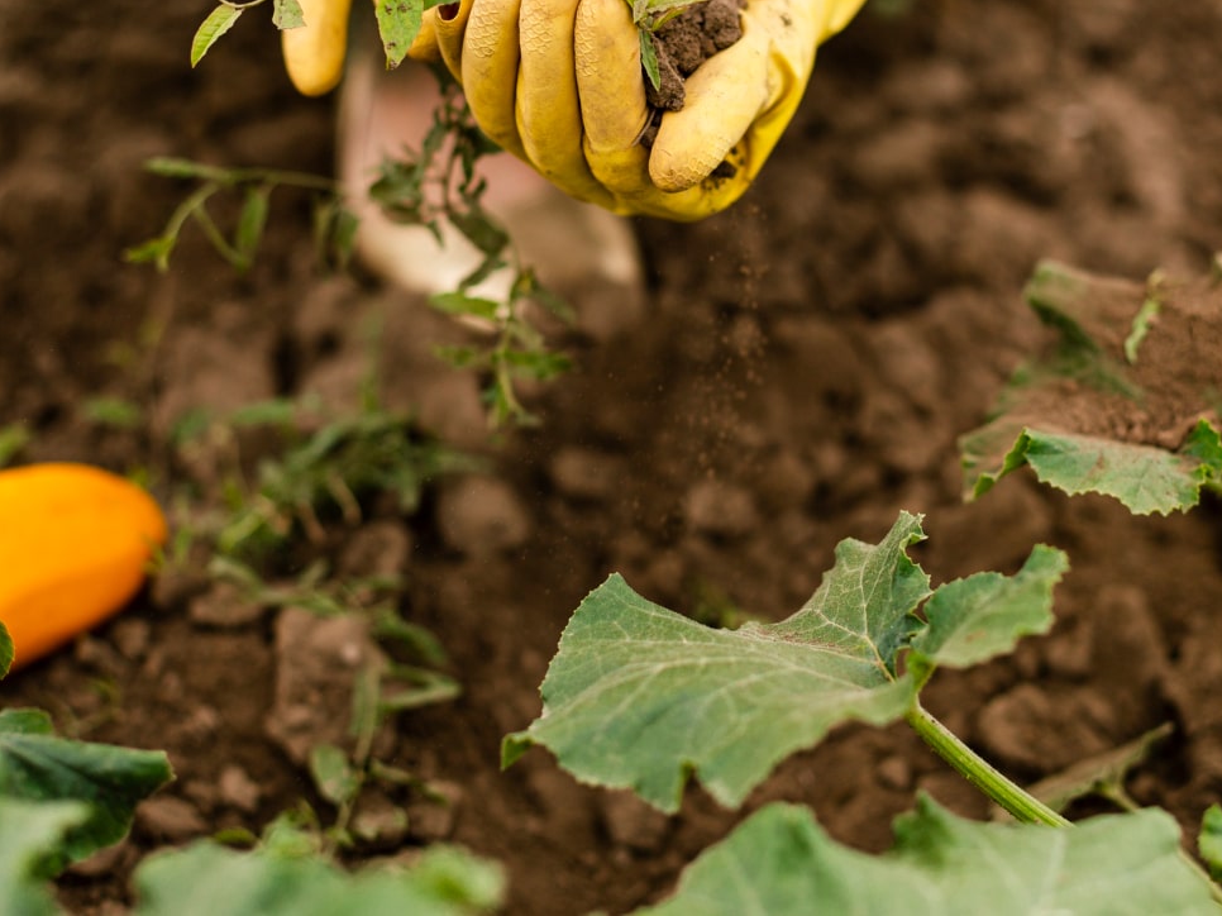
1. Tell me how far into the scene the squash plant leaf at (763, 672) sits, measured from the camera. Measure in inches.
27.2
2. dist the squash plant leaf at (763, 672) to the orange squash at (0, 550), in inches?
13.7
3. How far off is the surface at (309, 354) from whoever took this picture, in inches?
40.3
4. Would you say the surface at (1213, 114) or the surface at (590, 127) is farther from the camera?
surface at (1213, 114)
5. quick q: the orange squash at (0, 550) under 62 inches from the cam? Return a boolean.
true
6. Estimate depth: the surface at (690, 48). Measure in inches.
31.0
